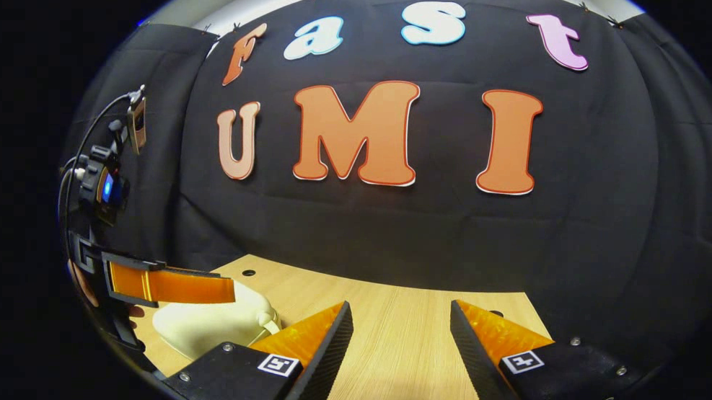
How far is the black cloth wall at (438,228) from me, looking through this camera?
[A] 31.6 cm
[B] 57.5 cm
B

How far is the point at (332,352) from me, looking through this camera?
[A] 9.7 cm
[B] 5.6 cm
A

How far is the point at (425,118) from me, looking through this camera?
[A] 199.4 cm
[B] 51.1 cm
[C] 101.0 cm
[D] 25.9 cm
B

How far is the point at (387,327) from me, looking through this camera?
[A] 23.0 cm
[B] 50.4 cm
B

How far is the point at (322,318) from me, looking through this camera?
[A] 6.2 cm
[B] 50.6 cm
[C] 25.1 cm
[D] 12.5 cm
D

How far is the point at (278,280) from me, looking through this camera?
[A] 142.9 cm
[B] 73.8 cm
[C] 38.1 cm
B

